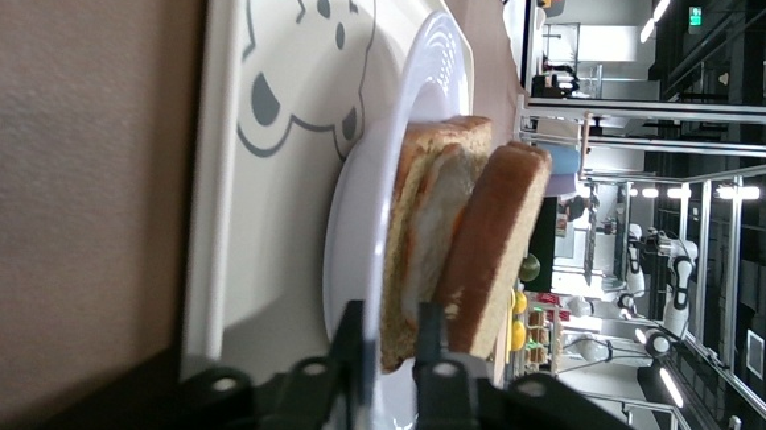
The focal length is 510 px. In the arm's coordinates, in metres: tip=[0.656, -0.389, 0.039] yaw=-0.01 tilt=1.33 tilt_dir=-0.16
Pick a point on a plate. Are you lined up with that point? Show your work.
Plate: at (432, 87)
Spot straight below the gripper: (277, 333)
Error right in the image ≈ 0.083 m
Error up in the image ≈ 0.075 m
Image right, in the arm's axes = (cos(yaw), sin(yaw)) = (cos(-0.01), sin(-0.01)) = (1.000, -0.010)
Image up, in the arm's axes = (-sin(yaw), cos(yaw)) = (0.010, 1.000)
Move = error right × image right + error up × image up = 0.083 × (1.000, -0.010) + 0.075 × (0.010, 1.000) = (0.084, 0.074) m
New position = tip + move = (0.656, -0.389) + (0.084, 0.074) = (0.740, -0.315) m
Distance to move = √(0.084² + 0.074²) = 0.112 m
Lined up (within 0.02 m)? 0.112 ≥ 0.02, so no
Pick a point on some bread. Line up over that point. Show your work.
Bread: at (470, 131)
Spot straight below the gripper: (277, 333)
Error right in the image ≈ 0.089 m
Error up in the image ≈ 0.054 m
Image right, in the arm's axes = (cos(yaw), sin(yaw)) = (cos(-0.01), sin(-0.01)) = (1.000, -0.010)
Image up, in the arm's axes = (-sin(yaw), cos(yaw)) = (0.010, 1.000)
Move = error right × image right + error up × image up = 0.089 × (1.000, -0.010) + 0.054 × (0.010, 1.000) = (0.090, 0.053) m
New position = tip + move = (0.656, -0.389) + (0.090, 0.053) = (0.746, -0.336) m
Distance to move = √(0.090² + 0.053²) = 0.104 m
Lined up before moving (within 0.02 m)? 0.104 ≥ 0.02, so no
